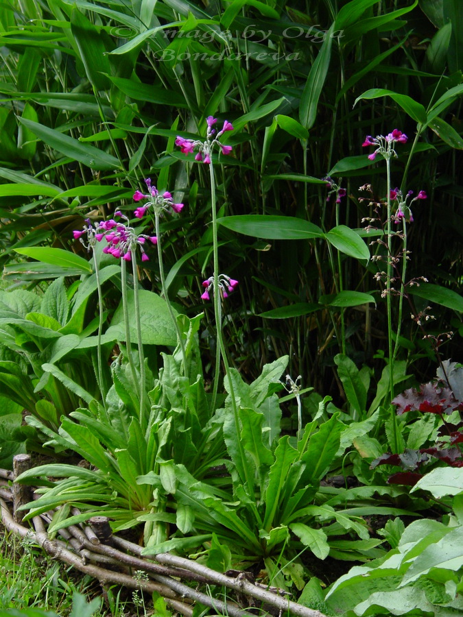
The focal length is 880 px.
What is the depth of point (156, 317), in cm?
163.5
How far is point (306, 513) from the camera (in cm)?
134.6
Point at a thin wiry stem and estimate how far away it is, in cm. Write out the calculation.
Position in the image: (138, 339)
Opposite edges: (133, 249), (144, 427)
Size in the image = sqrt((144 - 133)^2 + (427 - 249)^2) = 178 px
Physical size ≈ 29.0 cm
Distance = focal length * physical size / size in the image = 880 * 29.0 / 178 = 143.4 cm
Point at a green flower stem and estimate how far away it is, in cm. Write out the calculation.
Position in the image: (217, 328)
Opposite edges: (209, 166), (250, 487)
Size in the image = sqrt((250 - 209)^2 + (487 - 166)^2) = 324 px
Physical size ≈ 47.3 cm
Distance = focal length * physical size / size in the image = 880 * 47.3 / 324 = 128.5 cm
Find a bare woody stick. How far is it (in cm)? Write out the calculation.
Position in the image: (20, 488)
Opposite edges: (19, 522), (22, 454)
Size in the image = sqrt((22 - 19)^2 + (522 - 454)^2) = 68 px
Physical size ≈ 11.6 cm
Distance = focal length * physical size / size in the image = 880 * 11.6 / 68 = 150.1 cm
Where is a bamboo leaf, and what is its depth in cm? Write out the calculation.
Position in the image: (315, 82)
Opposite edges: (303, 126), (333, 23)
Size in the image = sqrt((333 - 303)^2 + (126 - 23)^2) = 107 px
Physical size ≈ 18.4 cm
Distance = focal length * physical size / size in the image = 880 * 18.4 / 107 = 151.3 cm
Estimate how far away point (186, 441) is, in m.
1.446
